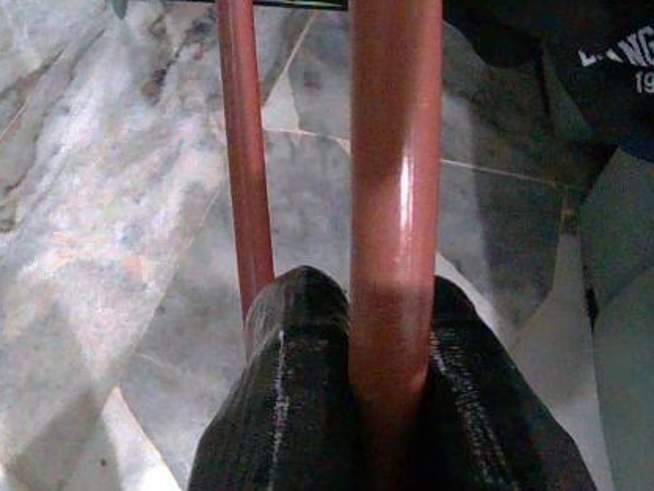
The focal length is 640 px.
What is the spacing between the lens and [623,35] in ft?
1.479

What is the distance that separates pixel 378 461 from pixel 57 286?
2.653ft

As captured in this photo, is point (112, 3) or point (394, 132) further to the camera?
point (112, 3)

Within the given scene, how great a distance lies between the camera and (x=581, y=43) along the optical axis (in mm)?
478

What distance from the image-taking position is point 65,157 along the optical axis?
87.4 cm

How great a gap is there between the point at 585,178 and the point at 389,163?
1.004 m

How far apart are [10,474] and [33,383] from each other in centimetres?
10.5

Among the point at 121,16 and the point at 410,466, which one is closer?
the point at 410,466

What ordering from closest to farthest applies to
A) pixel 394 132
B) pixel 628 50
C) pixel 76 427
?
pixel 394 132 → pixel 628 50 → pixel 76 427

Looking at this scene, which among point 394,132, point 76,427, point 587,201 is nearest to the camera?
point 394,132

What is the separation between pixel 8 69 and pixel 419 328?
3.326ft

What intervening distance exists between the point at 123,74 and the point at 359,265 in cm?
96.7

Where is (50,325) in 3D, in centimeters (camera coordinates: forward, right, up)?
(77.3, -34.2, -9.9)

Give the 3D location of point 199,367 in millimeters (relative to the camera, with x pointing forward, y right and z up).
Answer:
(778, -157, -152)

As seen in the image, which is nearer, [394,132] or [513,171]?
[394,132]

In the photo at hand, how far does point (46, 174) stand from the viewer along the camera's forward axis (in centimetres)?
86.0

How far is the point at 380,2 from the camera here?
6.2 centimetres

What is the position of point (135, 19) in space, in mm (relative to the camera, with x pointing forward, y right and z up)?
(989, -296, 348)

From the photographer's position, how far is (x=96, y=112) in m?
0.912

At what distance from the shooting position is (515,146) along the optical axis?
998 mm

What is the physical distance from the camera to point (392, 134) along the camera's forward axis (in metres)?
0.062

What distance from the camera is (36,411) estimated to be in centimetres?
72.7

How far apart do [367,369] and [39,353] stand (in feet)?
2.581
